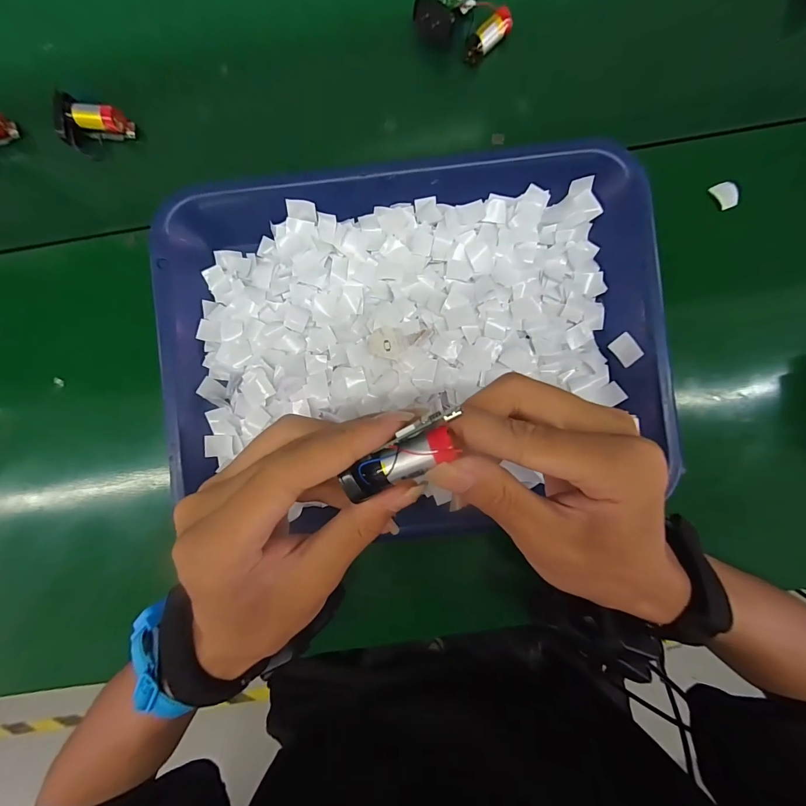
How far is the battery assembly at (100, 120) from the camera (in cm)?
27.0
